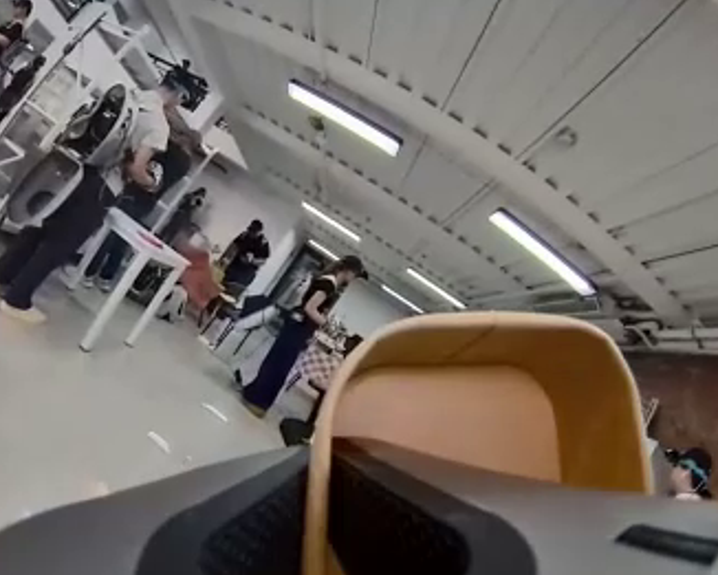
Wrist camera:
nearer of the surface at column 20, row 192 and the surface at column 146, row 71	surface at column 20, row 192
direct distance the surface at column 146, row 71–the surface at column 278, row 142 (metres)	2.42
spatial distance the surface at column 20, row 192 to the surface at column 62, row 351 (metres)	0.84
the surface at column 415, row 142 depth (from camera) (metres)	3.00
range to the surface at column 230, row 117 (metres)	4.12
